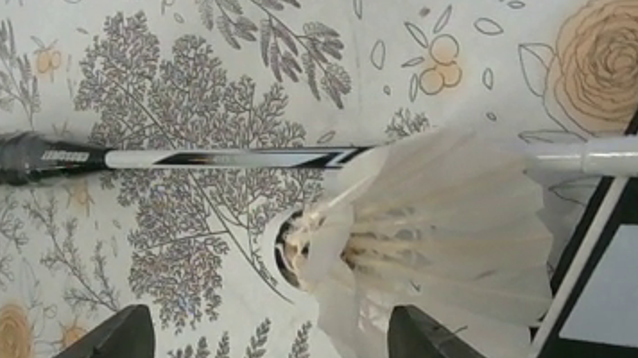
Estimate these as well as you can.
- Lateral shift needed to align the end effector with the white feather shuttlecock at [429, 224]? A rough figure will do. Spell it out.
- Right by forty-one millimetres.
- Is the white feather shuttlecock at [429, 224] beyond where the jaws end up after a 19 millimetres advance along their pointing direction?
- Yes.
